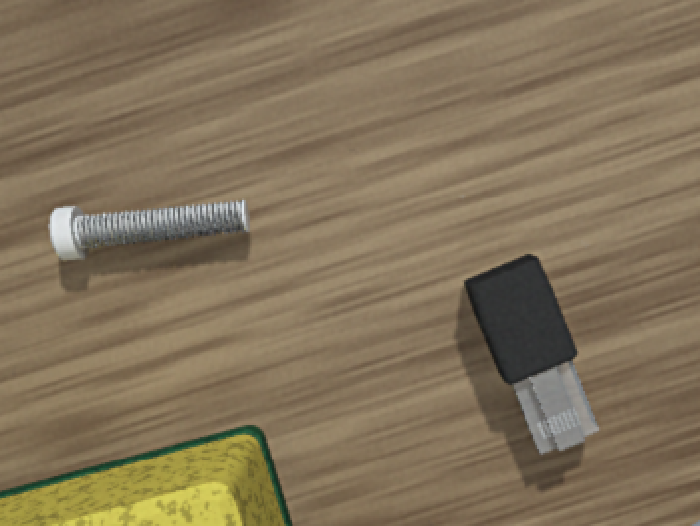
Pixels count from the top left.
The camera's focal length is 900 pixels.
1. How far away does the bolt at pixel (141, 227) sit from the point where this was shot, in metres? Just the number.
0.163
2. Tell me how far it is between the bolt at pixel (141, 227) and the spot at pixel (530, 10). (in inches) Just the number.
3.1
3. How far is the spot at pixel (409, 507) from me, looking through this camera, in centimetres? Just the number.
17.3
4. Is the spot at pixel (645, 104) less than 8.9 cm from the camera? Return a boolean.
false
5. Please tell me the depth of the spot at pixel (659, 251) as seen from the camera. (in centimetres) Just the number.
16.7
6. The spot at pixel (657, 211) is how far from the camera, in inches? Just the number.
6.6
